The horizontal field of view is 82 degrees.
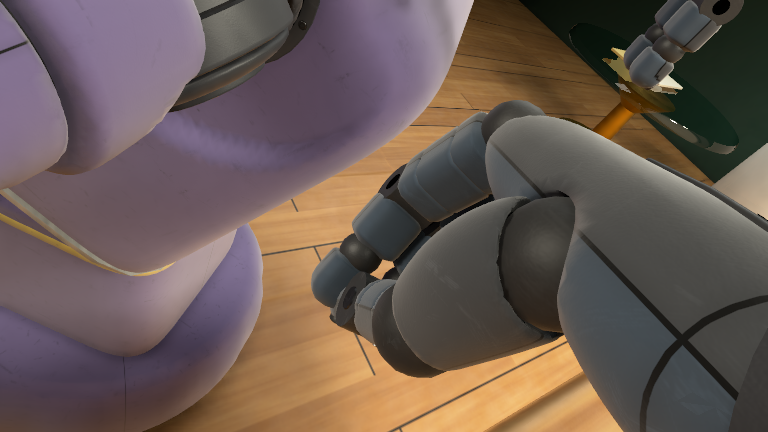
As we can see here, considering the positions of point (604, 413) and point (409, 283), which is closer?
point (409, 283)

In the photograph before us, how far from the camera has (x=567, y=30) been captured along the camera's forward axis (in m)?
3.875

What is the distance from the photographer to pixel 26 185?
1.303 ft

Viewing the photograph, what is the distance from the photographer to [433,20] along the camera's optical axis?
289 millimetres

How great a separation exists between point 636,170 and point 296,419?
3.276 feet

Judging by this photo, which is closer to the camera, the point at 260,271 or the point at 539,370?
the point at 260,271

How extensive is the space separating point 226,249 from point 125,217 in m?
0.483

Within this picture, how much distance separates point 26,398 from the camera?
0.634m

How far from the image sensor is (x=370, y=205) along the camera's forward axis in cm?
14.5

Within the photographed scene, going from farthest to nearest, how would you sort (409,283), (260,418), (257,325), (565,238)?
(257,325) → (260,418) → (409,283) → (565,238)

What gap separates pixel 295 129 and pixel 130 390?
0.607m

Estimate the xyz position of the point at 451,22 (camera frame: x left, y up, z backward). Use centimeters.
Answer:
(-4.9, 14.1, -32.4)

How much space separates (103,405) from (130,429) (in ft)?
0.369

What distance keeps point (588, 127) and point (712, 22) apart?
283.4cm

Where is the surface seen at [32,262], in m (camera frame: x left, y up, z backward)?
(0.445, -0.059, -0.563)

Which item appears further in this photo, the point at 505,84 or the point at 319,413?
the point at 505,84

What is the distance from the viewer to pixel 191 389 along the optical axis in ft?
2.547

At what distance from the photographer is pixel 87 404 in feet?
2.171

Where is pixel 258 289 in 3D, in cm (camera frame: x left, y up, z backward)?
(25.4, -14.9, -90.1)

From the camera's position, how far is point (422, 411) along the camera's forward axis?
1.072 m

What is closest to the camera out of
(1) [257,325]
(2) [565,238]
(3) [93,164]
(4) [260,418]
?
(2) [565,238]

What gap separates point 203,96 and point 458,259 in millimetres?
169

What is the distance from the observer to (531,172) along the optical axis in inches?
3.30
